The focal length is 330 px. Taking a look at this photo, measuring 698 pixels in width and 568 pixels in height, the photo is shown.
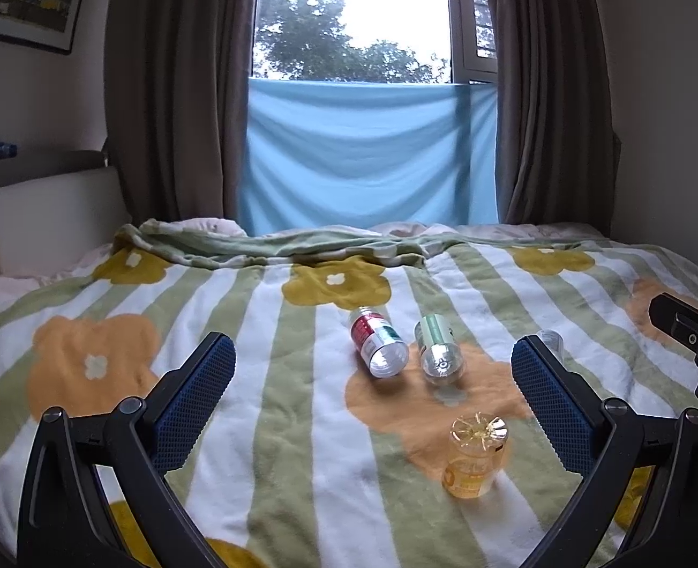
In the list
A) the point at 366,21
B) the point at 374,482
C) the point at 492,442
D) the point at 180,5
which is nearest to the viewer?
the point at 492,442

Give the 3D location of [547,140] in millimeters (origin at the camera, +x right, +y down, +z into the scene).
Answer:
(781, -547, 1046)

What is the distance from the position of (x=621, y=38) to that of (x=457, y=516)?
1.65 metres

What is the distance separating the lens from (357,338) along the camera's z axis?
50.4cm

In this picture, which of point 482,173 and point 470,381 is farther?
point 482,173

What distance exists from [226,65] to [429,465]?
121.1cm

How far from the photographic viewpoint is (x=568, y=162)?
107.6 cm

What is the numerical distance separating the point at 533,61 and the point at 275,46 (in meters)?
1.03

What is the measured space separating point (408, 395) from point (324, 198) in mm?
982

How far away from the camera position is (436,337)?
1.530ft

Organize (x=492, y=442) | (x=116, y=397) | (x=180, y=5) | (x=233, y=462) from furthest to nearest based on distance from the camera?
(x=180, y=5), (x=116, y=397), (x=233, y=462), (x=492, y=442)

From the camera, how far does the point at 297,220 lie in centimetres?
129.8

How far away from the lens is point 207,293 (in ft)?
2.21

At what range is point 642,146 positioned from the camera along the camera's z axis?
828 millimetres

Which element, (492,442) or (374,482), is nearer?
(492,442)

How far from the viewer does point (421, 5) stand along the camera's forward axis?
1.01m

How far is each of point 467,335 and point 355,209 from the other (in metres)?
0.85

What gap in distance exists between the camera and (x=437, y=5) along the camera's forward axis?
3.322 ft

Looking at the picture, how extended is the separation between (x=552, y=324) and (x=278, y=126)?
1.13 meters

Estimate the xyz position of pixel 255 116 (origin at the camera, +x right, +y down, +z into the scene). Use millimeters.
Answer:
(-372, -629, 1122)

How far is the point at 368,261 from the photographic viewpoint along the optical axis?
82.2 cm

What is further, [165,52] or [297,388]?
[165,52]

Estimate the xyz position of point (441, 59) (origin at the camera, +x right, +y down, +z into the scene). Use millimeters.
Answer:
(381, -935, 1121)
